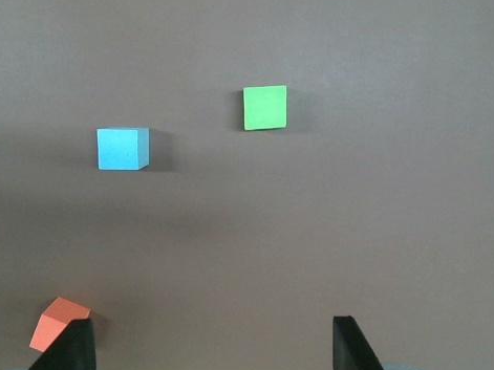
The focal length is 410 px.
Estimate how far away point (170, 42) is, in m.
0.618
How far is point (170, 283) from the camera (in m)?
0.686
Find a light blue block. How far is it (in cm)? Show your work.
Pixel: (124, 147)
Edges: (98, 149), (148, 149)
Span in the image = 148 − 98 = 50 px
Actual span ≈ 7.2 cm
Depth = focal length × actual span ÷ span in the image = 410 × 7.2 ÷ 50 = 59.0 cm
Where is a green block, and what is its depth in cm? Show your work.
Pixel: (263, 102)
Edges: (265, 86), (265, 128)
Span in the image = 128 − 86 = 42 px
Actual span ≈ 5.9 cm
Depth = focal length × actual span ÷ span in the image = 410 × 5.9 ÷ 42 = 57.6 cm
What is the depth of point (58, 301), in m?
0.679
